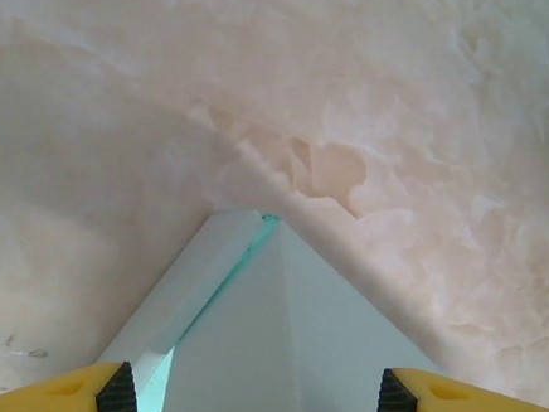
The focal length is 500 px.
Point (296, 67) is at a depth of 20 cm.
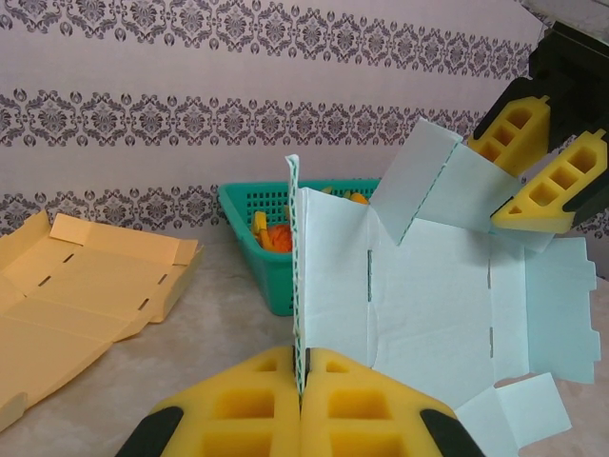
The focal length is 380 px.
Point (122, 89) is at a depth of 50 cm.
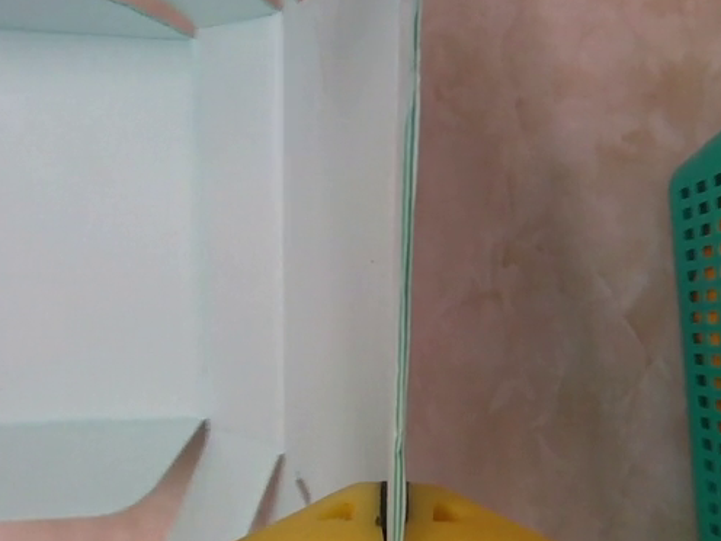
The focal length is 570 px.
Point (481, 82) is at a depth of 28 cm.
